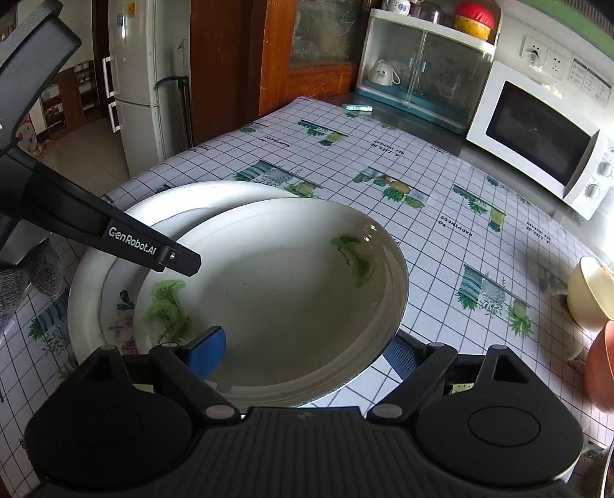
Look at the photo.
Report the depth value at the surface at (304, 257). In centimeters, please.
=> About 18.6 cm from the camera.
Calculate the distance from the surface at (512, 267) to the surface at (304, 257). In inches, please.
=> Around 11.6 in, point to point.
